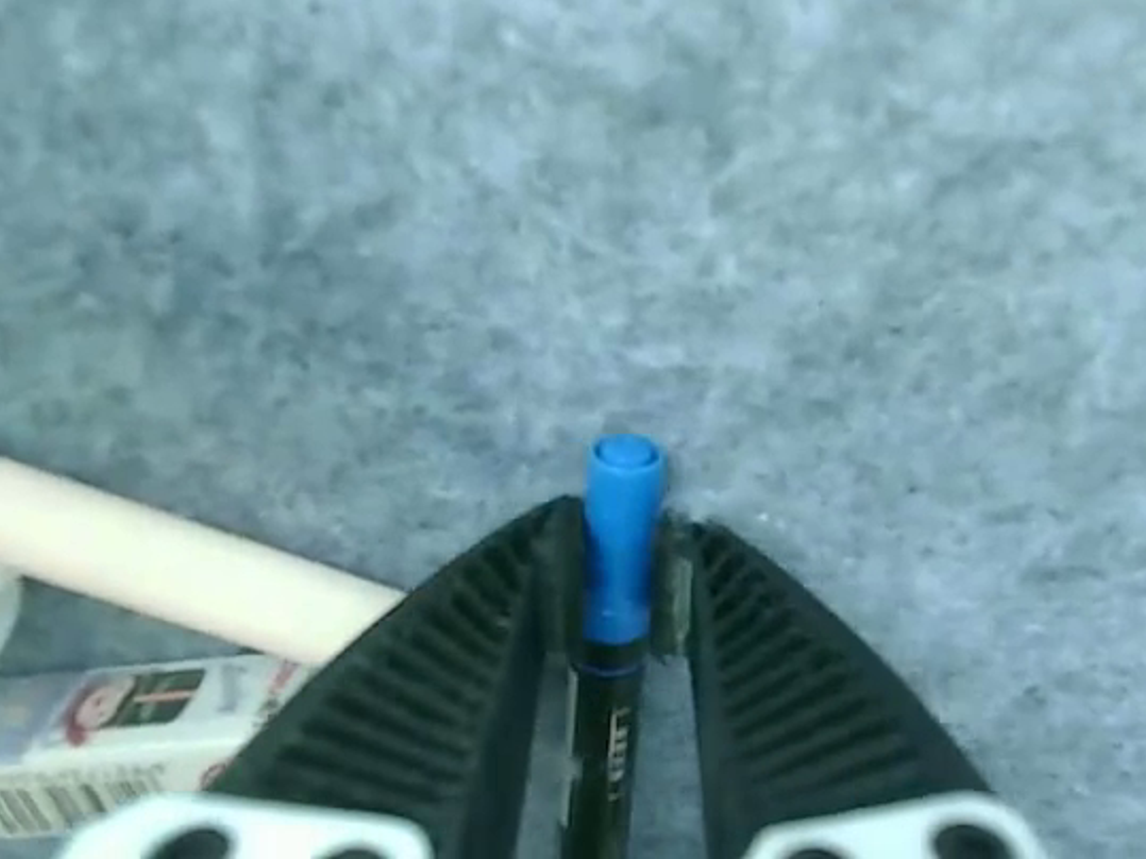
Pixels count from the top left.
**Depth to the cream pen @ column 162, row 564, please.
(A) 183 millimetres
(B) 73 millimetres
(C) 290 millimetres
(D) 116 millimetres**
(D)

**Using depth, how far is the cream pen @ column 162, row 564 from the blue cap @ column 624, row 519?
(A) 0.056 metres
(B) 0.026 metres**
(A)

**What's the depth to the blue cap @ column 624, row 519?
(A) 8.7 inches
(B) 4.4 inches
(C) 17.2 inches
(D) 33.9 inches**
(B)

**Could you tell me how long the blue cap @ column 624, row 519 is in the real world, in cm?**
2.6 centimetres

